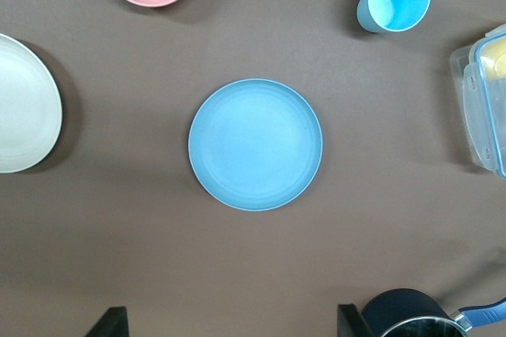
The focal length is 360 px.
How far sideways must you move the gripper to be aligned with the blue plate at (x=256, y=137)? It's 1.3 centimeters right.
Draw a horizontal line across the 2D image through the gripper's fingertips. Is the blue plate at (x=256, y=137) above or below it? In the 2D image, the blue plate at (x=256, y=137) is above the gripper's fingertips.
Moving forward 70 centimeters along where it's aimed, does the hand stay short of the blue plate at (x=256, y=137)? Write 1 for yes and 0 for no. 0
